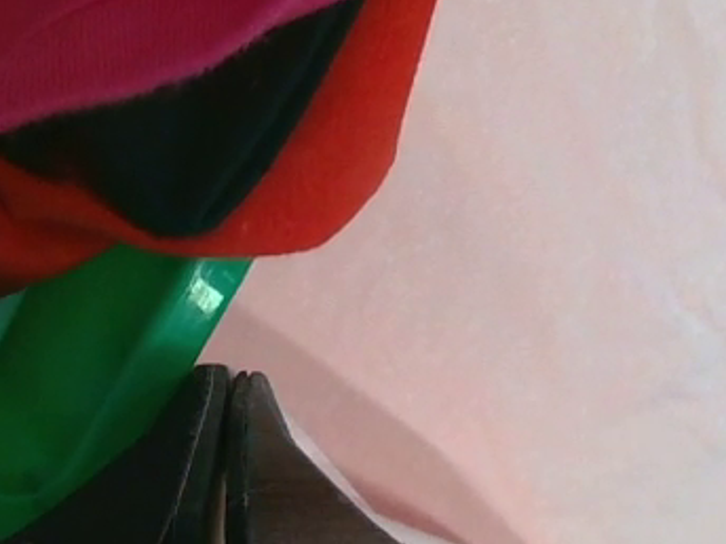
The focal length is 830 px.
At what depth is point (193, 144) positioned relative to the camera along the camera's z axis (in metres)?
0.122

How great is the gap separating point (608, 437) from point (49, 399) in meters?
0.229

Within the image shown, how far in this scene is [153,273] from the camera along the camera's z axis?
0.440 feet

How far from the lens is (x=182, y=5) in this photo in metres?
0.103

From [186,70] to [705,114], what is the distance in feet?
0.814

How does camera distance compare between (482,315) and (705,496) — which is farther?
(705,496)

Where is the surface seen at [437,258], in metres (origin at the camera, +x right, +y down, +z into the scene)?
(0.021, -0.004, 0.245)

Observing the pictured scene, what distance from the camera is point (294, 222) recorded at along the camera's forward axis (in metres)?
0.134

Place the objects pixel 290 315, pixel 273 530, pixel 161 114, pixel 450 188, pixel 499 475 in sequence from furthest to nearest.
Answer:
pixel 499 475
pixel 450 188
pixel 290 315
pixel 161 114
pixel 273 530

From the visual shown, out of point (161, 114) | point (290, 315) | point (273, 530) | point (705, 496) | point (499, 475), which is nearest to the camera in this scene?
point (273, 530)

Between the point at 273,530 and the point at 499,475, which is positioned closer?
the point at 273,530

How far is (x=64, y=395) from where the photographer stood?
0.435 feet

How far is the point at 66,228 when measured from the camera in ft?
0.433

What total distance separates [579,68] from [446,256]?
7.4 centimetres

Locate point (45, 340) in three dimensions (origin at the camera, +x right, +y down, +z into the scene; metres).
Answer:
(-0.056, 0.012, 0.140)

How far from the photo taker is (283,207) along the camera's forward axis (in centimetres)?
13.2

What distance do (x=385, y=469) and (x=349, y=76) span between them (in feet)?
0.490

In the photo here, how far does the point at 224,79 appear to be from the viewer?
12.3 cm

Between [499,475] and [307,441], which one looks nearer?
[307,441]

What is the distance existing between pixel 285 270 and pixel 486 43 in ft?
0.289

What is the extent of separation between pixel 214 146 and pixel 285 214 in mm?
17

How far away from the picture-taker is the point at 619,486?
32.0cm

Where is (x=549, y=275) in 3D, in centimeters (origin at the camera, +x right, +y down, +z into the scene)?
(5.9, 0.1, 27.3)
